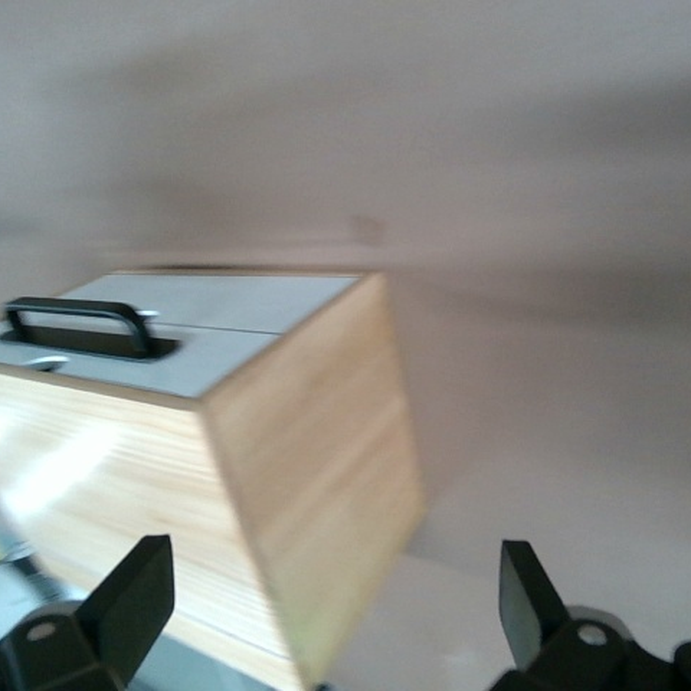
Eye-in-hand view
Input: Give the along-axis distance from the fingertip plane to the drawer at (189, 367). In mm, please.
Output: 175 mm more.
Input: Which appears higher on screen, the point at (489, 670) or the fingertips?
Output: In the photo, the fingertips appear higher than the point at (489, 670).
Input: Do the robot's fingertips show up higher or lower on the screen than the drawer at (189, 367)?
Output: The robot's fingertips are lower in the image.
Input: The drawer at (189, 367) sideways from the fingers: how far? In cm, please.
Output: Looks like 10.1 cm left.
